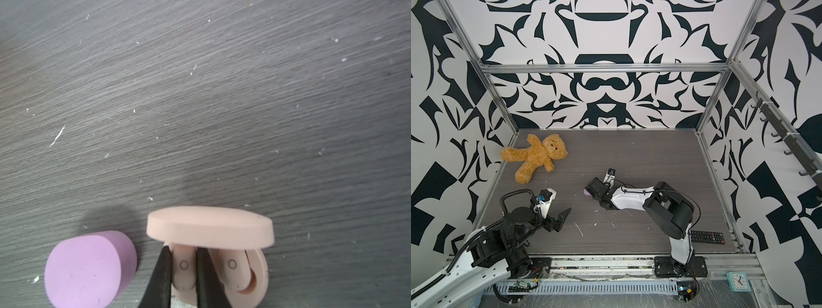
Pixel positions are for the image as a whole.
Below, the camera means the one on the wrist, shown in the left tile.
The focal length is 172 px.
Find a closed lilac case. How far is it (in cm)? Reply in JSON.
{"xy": [90, 269], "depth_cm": 10.6}
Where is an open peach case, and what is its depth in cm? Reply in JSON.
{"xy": [260, 272], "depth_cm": 8.9}
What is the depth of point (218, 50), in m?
0.137
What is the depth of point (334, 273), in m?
0.095
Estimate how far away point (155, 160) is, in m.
0.135
